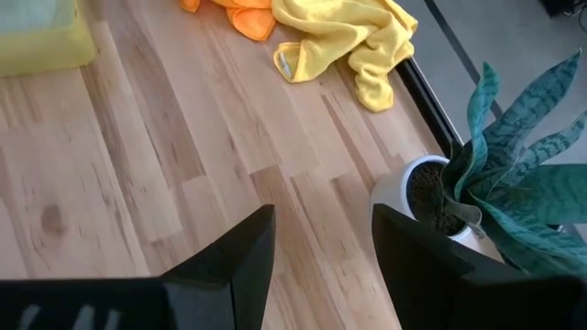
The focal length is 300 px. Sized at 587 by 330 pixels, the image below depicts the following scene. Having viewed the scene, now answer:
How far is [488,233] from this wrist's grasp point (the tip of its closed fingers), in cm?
20.1

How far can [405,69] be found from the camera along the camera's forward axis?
1.480 ft

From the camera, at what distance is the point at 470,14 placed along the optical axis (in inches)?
77.63

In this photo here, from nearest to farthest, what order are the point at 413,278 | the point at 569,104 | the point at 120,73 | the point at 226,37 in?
1. the point at 413,278
2. the point at 569,104
3. the point at 120,73
4. the point at 226,37

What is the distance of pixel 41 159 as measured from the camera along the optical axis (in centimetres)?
30.4

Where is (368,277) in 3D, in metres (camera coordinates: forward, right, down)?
(0.353, 0.083, 0.134)

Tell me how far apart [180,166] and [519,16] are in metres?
2.690

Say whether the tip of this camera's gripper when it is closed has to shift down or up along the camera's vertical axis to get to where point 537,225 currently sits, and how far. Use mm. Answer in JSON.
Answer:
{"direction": "down", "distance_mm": 30}

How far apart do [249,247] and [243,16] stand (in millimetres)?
413

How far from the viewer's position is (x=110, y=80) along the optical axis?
34.7 cm

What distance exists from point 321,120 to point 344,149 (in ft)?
0.165

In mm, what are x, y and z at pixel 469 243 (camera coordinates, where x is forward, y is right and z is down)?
(404, 233, 107)

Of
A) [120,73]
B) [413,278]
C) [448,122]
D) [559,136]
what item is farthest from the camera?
[448,122]

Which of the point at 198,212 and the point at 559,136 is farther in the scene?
the point at 198,212

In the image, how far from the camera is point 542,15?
2.175 meters

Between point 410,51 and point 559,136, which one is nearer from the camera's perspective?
point 559,136

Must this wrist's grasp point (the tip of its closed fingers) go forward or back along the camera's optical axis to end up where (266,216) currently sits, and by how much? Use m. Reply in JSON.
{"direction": "back", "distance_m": 0.017}

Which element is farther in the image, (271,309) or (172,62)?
(172,62)

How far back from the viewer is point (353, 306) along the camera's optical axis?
33.8 cm

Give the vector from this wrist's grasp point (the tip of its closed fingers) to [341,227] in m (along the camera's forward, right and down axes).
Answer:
(0.254, 0.042, 0.058)

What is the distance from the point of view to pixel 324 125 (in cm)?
40.1

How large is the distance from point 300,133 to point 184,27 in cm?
20.9

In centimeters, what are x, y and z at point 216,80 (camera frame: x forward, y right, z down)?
(38.1, -10.6, -11.0)

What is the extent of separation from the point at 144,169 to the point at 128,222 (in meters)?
0.059

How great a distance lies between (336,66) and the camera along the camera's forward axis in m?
0.435

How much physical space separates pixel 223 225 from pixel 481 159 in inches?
10.47

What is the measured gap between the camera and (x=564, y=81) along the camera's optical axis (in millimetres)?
244
